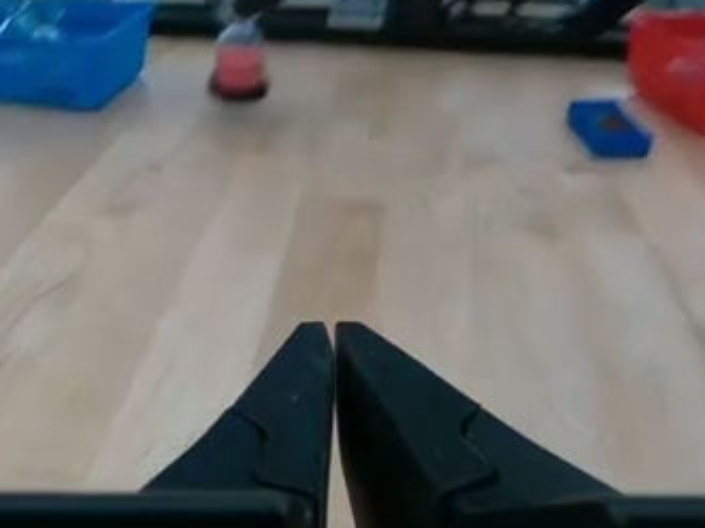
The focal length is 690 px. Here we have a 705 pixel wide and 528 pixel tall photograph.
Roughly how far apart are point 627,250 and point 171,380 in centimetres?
24.3

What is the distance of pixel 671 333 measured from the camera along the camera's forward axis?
32.5 centimetres

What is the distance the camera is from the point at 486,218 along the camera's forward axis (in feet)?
1.304

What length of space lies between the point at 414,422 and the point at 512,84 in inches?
21.32

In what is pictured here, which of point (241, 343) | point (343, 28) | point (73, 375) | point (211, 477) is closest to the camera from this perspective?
point (211, 477)

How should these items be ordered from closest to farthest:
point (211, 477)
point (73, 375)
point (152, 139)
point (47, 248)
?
point (211, 477), point (73, 375), point (47, 248), point (152, 139)

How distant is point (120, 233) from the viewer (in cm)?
36.3

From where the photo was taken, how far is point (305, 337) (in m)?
0.100

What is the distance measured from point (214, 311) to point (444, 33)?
41.2 centimetres

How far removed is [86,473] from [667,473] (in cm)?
20.4

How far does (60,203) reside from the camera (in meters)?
0.385

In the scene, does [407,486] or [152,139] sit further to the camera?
[152,139]

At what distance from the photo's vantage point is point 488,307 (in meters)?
0.332

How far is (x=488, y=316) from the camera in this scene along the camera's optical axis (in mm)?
327

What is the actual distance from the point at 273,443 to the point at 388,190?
356mm

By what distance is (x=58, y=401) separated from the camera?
263 millimetres

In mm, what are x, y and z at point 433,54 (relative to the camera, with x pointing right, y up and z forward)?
(71, 190, 629)

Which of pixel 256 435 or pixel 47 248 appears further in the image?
pixel 47 248

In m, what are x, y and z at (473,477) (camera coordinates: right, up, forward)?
(0.010, -0.019, 0.063)

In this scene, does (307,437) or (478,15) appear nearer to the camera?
(307,437)

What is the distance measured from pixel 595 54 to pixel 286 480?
0.643 m

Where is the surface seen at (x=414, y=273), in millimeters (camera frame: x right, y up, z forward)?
(29, -4, 351)

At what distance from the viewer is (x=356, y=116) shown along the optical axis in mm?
505
